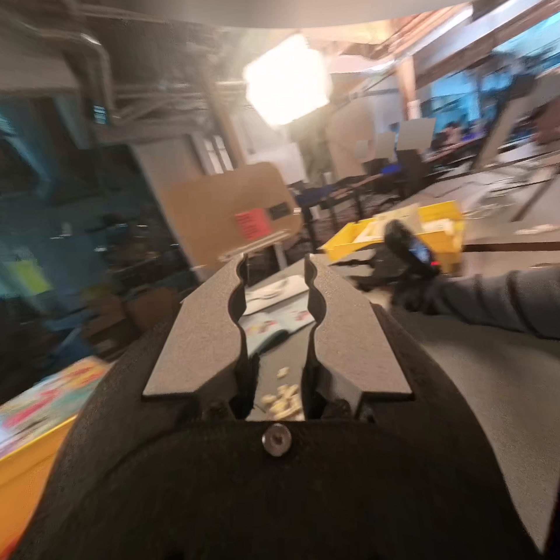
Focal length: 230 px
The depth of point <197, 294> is 0.099 metres.
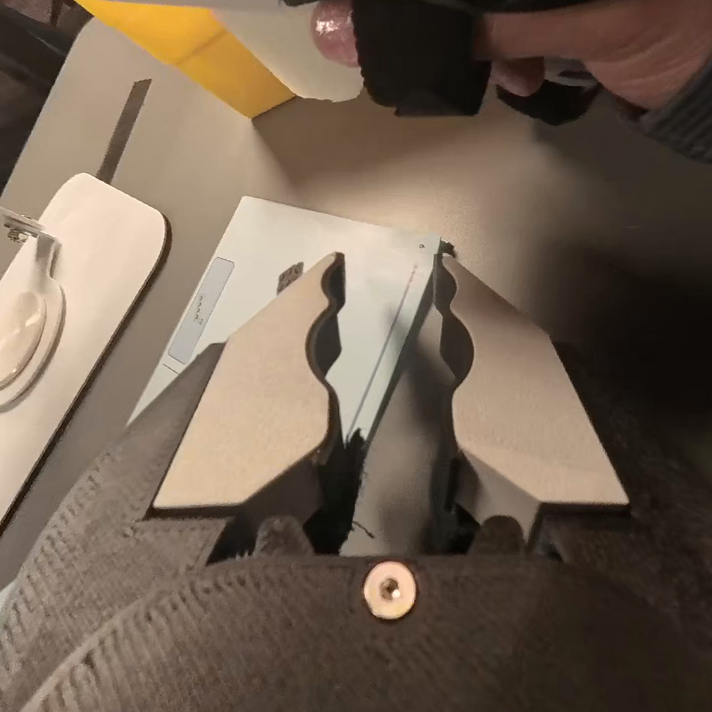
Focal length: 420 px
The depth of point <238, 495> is 0.069 metres.
